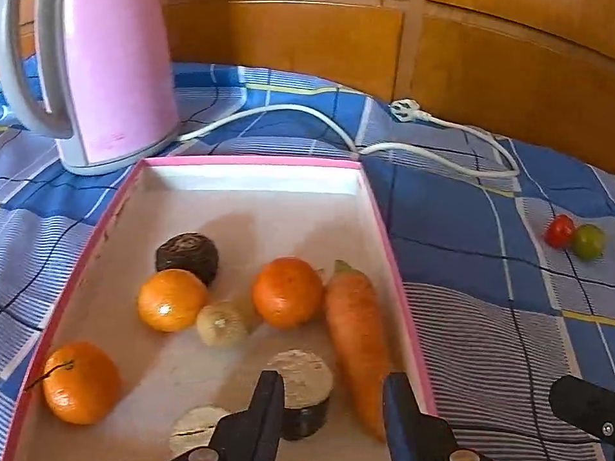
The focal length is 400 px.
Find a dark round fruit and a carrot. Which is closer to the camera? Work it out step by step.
Dark round fruit: pixel (192, 252), depth ≈ 22.7 cm
Carrot: pixel (353, 322), depth ≈ 19.9 cm
Depths: 19.9 < 22.7
Closer: carrot
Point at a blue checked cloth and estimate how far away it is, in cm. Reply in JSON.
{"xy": [17, 220], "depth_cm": 27.5}
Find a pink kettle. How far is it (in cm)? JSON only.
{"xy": [102, 48], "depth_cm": 26.3}
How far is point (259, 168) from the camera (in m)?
0.309
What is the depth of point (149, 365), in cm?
19.3
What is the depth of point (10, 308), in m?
0.207
